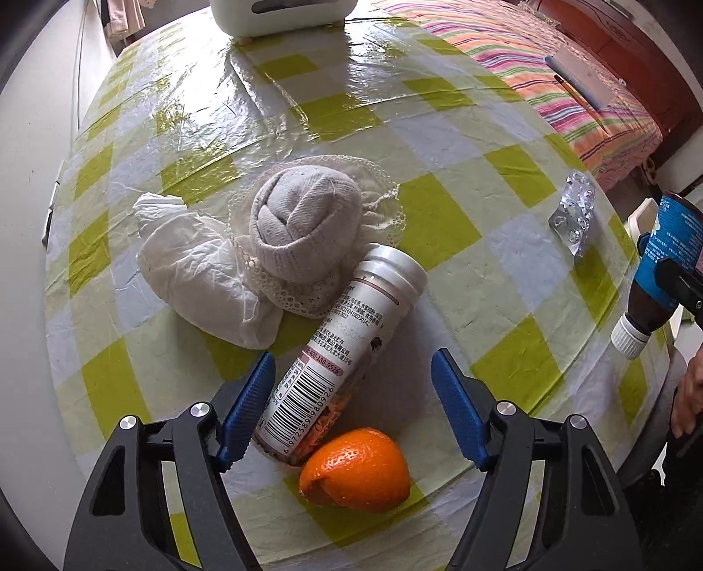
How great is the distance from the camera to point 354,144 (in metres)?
0.169

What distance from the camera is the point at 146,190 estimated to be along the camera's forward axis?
151 mm

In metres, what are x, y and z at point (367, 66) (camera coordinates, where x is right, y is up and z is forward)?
(0.014, 0.227, 0.207)

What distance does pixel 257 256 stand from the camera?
0.366 feet

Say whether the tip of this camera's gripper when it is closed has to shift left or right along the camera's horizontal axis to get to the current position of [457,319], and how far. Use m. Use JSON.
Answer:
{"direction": "right", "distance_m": 0.057}

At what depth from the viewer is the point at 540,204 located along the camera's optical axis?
0.551 ft

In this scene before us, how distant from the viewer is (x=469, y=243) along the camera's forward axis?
152 mm

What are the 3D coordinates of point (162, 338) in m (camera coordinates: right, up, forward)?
(-0.108, -0.028, 0.123)

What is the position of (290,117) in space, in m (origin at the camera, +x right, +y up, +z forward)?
(-0.049, 0.133, 0.175)

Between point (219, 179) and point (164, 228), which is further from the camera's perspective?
point (219, 179)

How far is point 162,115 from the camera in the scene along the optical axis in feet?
0.582

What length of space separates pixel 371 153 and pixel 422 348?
0.421ft

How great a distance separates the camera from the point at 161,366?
4.68 inches

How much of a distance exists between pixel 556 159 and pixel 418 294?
23.5 centimetres

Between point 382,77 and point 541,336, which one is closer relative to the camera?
point 541,336

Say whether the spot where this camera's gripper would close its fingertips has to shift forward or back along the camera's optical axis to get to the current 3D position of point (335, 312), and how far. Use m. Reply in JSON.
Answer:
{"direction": "back", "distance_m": 0.023}

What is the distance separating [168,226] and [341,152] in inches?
4.68

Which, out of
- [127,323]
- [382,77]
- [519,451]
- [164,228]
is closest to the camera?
[519,451]

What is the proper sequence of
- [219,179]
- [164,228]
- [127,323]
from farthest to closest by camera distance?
1. [219,179]
2. [127,323]
3. [164,228]

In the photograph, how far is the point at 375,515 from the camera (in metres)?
0.104

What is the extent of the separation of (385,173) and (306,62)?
18.2 cm

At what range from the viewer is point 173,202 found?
0.110 meters

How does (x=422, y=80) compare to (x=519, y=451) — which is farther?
(x=422, y=80)

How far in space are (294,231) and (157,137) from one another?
0.666ft

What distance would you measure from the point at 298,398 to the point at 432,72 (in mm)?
318

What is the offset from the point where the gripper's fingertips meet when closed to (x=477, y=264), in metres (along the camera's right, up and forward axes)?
(0.074, 0.049, 0.018)

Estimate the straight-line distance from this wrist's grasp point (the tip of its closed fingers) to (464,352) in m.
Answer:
0.060
